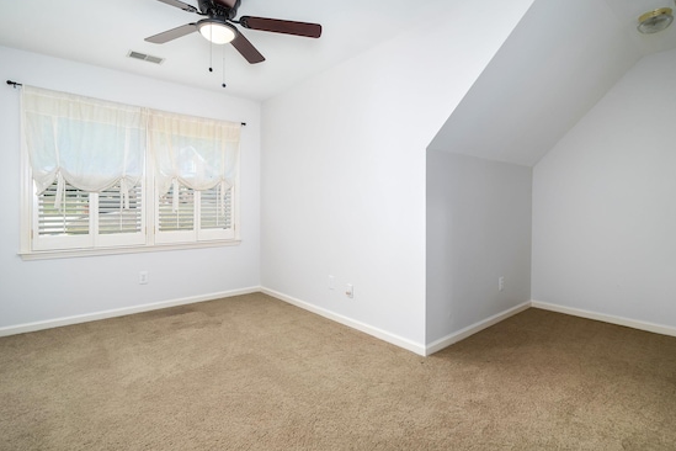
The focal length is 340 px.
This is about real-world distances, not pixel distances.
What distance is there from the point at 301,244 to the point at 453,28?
2.71 meters

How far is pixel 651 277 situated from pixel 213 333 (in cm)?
429

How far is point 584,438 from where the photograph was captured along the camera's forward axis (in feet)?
5.87

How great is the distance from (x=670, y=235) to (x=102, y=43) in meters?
5.59

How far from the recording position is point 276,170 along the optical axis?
178 inches

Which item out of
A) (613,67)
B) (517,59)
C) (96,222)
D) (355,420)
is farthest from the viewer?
(96,222)

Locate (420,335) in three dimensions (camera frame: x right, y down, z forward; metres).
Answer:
(0.68, 0.89, 2.79)

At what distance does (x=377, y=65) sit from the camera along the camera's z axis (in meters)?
3.07

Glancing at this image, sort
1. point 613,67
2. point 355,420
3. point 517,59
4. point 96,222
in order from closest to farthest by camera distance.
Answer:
point 355,420 → point 517,59 → point 613,67 → point 96,222

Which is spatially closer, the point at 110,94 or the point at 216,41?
the point at 216,41

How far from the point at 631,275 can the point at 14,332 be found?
19.8ft

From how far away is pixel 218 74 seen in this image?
3781 mm

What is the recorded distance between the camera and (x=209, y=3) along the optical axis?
7.30 feet

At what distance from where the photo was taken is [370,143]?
319cm

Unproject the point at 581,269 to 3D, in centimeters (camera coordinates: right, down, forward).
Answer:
(274, 48, 375)

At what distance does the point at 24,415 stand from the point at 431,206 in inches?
116

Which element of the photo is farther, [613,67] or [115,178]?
[115,178]

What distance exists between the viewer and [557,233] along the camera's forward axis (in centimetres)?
392

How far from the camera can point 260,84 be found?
4.03 metres

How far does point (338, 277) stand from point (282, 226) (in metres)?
1.22

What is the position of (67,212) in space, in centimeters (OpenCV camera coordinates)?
(-272, -14, 353)

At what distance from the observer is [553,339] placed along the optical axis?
3100 mm

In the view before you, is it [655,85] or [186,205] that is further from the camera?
[186,205]
